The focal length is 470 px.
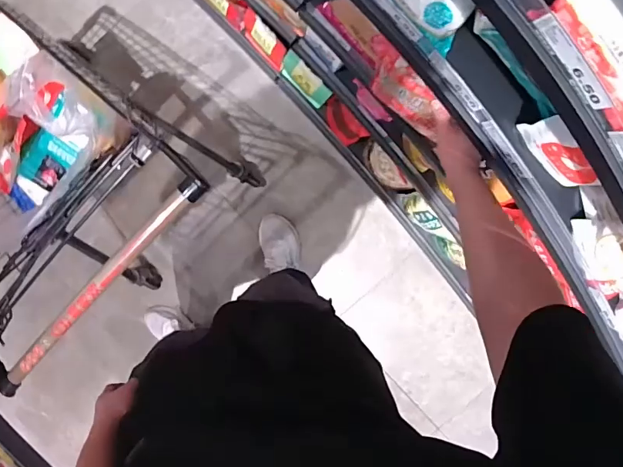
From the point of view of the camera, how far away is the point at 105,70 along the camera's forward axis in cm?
129.0

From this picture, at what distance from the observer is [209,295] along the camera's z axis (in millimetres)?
1473

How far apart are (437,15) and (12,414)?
5.830 ft

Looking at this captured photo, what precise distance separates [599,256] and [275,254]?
93.5 cm

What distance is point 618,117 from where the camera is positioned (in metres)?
0.32

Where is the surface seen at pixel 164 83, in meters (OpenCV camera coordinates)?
(-0.450, -0.470, 1.373)

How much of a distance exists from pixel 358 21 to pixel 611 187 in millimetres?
528

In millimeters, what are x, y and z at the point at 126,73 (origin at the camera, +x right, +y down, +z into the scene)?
(-568, -503, 1337)

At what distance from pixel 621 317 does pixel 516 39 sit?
506 mm

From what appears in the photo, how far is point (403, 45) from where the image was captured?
0.56 meters

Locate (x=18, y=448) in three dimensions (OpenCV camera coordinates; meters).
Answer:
(-1.065, 0.797, 1.366)

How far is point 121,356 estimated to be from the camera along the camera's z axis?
4.626 ft

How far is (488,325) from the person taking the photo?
48.0 cm

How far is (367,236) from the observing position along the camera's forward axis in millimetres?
1531

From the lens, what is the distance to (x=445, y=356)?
1.53 meters

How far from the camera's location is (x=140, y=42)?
4.426ft
